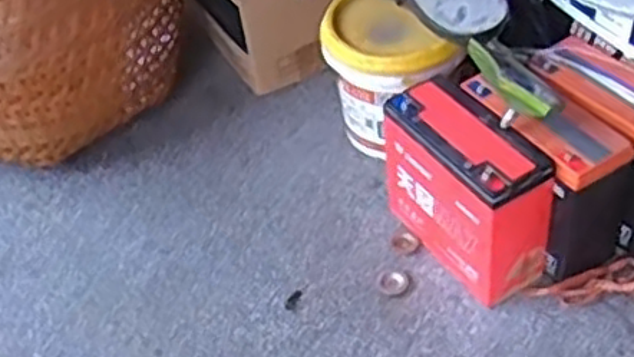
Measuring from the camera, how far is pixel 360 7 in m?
0.999

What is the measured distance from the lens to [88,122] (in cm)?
105.9

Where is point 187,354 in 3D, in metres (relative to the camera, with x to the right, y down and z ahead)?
(-0.138, 0.187, 0.896)

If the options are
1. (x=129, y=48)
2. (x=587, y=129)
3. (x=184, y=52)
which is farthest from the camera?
(x=184, y=52)

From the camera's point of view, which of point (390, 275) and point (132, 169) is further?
point (132, 169)

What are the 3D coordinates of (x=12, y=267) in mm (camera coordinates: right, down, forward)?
(-363, 106, 1005)

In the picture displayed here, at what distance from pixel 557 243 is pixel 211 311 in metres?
0.380

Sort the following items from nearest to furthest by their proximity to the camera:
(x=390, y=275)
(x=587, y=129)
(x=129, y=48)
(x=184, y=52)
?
(x=587, y=129) → (x=390, y=275) → (x=129, y=48) → (x=184, y=52)

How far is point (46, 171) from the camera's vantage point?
1114mm

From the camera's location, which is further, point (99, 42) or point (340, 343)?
point (99, 42)

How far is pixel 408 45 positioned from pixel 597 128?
0.766 feet

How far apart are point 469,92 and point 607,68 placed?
14.5 centimetres

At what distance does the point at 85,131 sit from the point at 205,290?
27.3 centimetres

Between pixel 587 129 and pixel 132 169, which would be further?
pixel 132 169

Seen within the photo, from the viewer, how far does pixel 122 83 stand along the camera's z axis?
1055mm

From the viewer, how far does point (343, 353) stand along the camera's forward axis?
34.74 inches

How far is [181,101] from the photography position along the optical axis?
3.862ft

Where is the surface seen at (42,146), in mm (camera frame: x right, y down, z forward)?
(-341, -39, 1050)

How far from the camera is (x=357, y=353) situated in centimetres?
88.0

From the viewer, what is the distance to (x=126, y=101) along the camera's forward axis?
1.088 meters

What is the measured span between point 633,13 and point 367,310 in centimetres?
40.8

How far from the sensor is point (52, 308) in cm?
95.4

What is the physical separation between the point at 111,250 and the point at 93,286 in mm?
54
